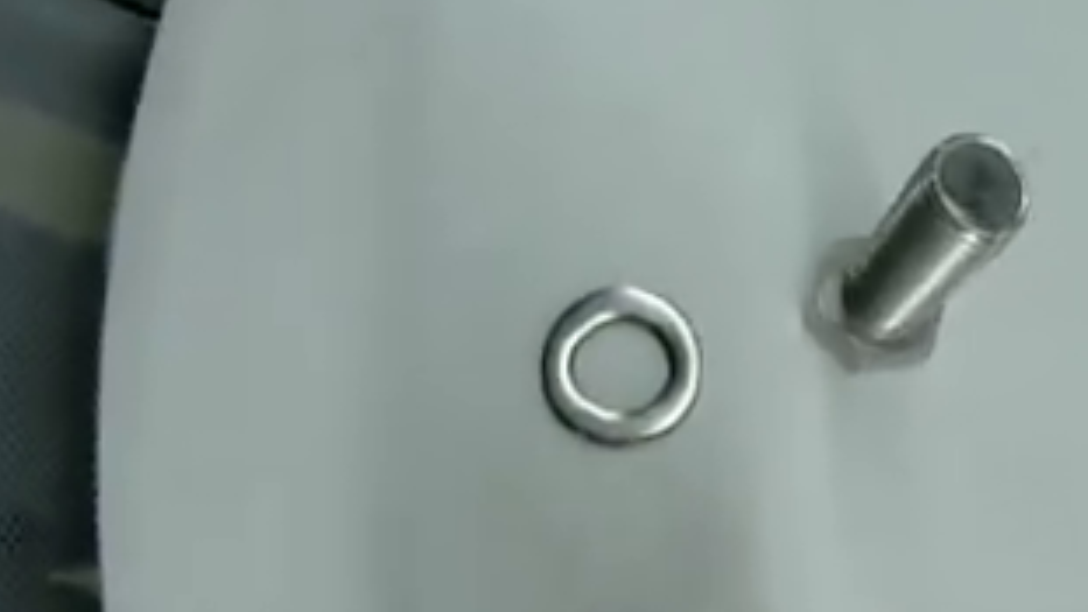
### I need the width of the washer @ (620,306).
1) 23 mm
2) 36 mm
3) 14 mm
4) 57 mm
2

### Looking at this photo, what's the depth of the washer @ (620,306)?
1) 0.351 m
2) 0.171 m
2

